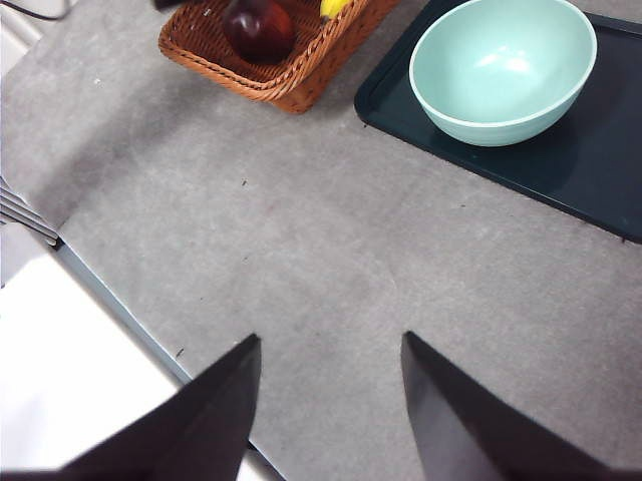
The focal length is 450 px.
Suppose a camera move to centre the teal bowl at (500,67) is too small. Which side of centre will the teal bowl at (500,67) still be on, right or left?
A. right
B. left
A. right
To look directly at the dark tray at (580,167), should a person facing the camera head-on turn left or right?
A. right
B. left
B. left
